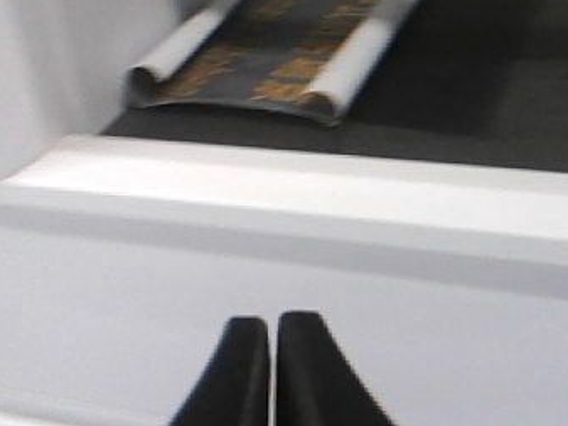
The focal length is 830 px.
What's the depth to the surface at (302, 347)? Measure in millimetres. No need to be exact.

Estimated at 103 millimetres.

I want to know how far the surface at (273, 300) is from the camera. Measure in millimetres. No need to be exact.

Maybe 561 millimetres.

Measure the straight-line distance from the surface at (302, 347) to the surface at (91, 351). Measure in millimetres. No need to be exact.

Close to 562 millimetres.

